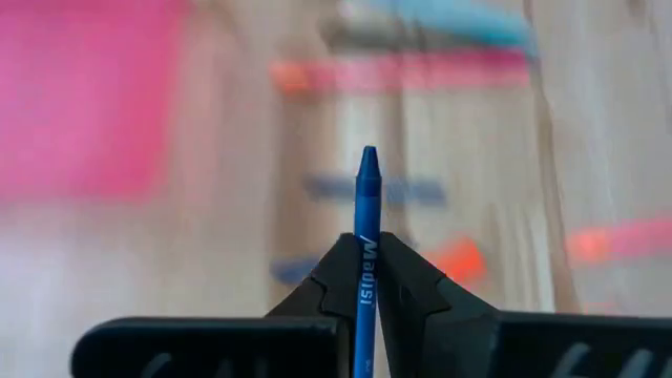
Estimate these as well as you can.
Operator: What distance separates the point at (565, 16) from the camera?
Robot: Depth: 245 mm.
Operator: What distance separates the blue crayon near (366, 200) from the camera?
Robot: Depth: 97 mm.
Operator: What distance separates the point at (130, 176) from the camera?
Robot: Depth: 228 mm.
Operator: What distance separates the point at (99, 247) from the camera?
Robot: Depth: 219 mm.
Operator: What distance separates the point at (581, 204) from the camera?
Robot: Depth: 217 mm.
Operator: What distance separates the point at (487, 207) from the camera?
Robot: Depth: 218 mm.
